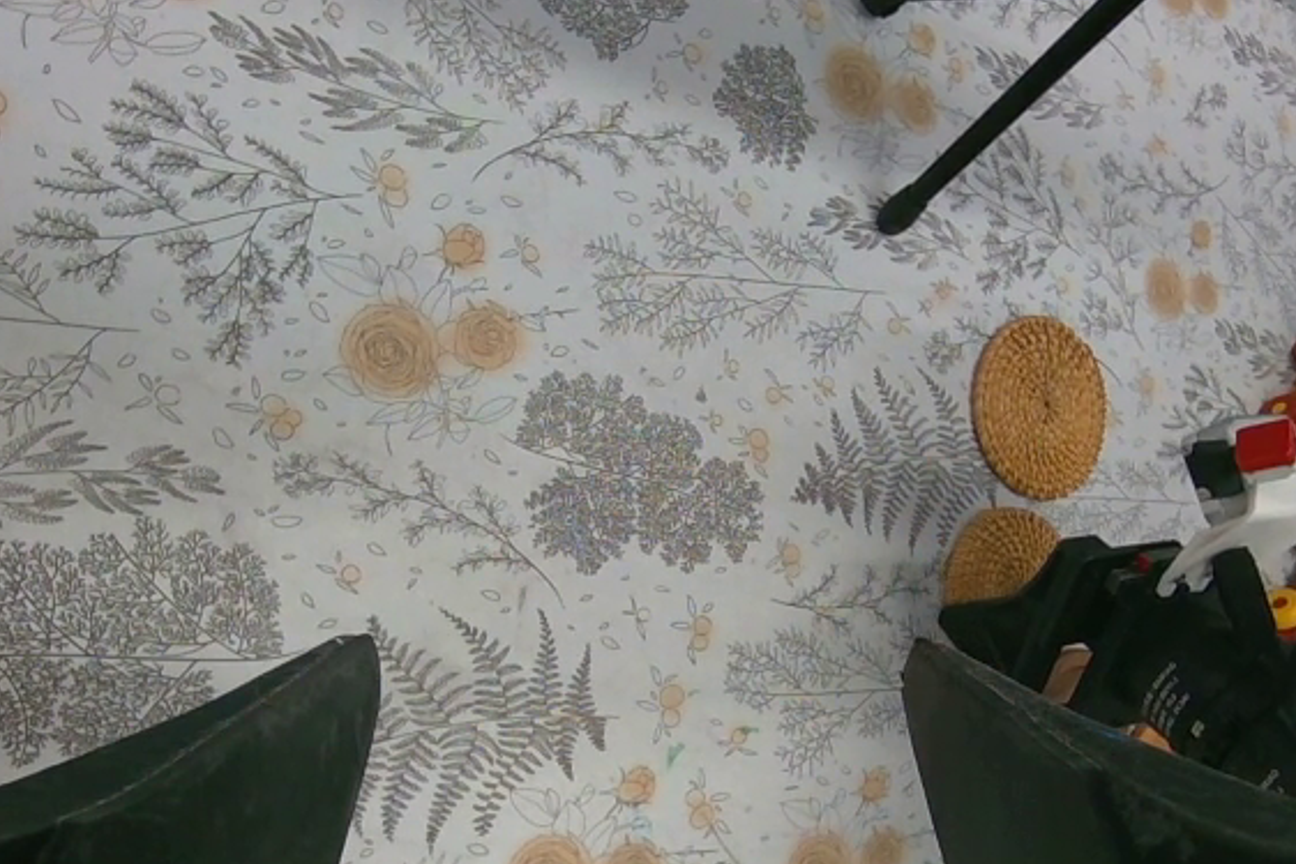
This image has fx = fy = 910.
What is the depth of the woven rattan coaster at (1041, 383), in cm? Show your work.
Actual size: about 10.5 cm
Edges: (1040, 319), (1040, 498)
Size in the image = 498 - 319 = 179 px
Distance = focal length * actual size / size in the image = 910 * 10.5 / 179 = 53.4 cm
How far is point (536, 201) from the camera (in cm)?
39.7
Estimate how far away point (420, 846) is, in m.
0.376
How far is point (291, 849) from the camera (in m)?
0.114
